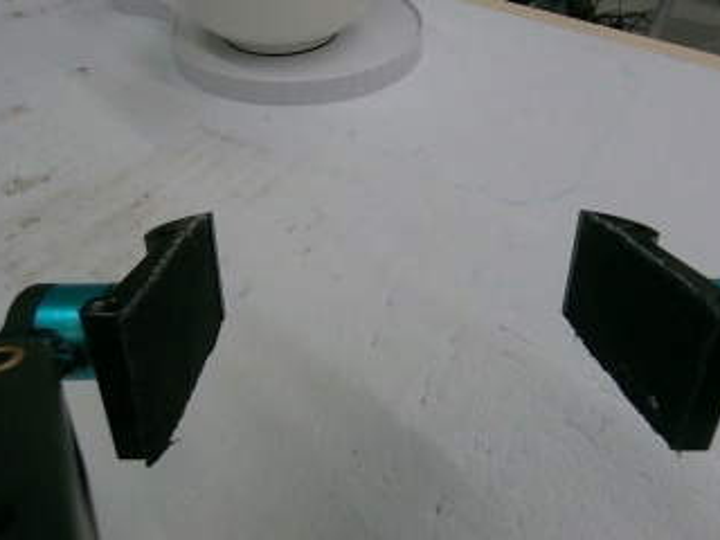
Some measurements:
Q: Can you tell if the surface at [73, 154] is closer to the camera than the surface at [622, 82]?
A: Yes
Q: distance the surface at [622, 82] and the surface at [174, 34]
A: 11.2 inches
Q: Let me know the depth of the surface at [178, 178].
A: 9.2 inches
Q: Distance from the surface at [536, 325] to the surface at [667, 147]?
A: 5.8 inches
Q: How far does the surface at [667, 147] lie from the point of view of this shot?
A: 10.0 inches
